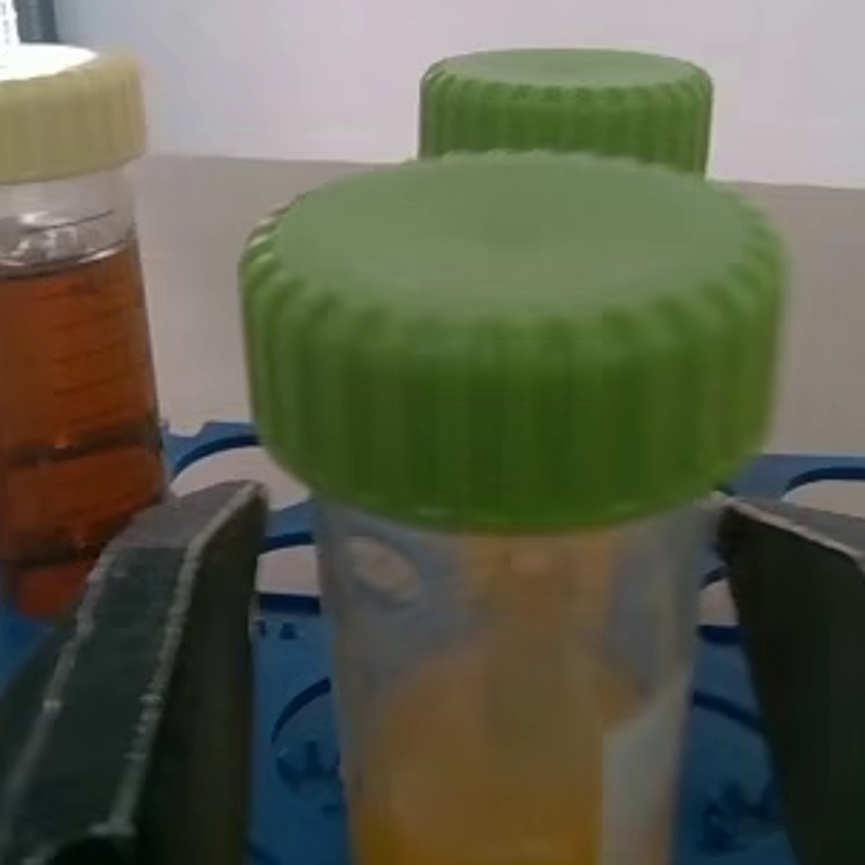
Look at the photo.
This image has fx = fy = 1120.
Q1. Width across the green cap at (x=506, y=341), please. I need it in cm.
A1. roughly 3.4 cm

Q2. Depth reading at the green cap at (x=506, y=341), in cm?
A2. roughly 6.3 cm

